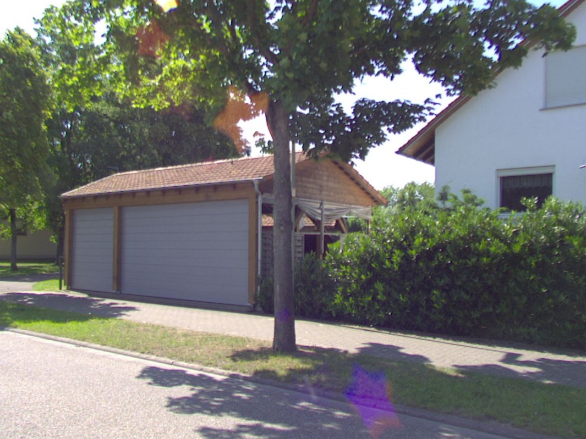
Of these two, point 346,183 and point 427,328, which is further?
point 346,183

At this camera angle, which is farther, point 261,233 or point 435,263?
point 261,233

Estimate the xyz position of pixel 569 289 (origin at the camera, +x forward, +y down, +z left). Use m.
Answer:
(9.09, 1.07, -4.33)

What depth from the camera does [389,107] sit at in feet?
25.7

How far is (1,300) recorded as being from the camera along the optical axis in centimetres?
1539

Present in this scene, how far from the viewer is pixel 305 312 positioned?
12068 millimetres

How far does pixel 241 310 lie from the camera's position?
42.9 ft

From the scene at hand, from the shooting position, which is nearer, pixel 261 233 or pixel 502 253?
pixel 502 253

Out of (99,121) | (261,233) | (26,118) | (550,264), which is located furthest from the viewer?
(99,121)

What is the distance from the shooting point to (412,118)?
25.8 ft

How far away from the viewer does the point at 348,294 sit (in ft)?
37.0

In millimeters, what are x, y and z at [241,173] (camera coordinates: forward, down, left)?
(14237, -1160, 1344)

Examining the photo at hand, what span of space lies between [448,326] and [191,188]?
296 inches

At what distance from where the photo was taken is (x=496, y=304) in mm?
9566

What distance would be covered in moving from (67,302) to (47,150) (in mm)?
5207

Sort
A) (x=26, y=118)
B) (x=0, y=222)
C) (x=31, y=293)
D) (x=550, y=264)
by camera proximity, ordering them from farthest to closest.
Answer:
(x=0, y=222)
(x=31, y=293)
(x=26, y=118)
(x=550, y=264)

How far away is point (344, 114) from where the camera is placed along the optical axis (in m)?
7.70

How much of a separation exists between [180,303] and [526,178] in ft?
30.7

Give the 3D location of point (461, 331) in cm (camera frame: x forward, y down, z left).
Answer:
(993, 192, -294)

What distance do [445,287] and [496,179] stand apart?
17.6 ft

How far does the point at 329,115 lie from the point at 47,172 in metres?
13.1

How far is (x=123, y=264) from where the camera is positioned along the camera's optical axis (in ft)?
53.5

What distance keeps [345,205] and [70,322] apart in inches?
344
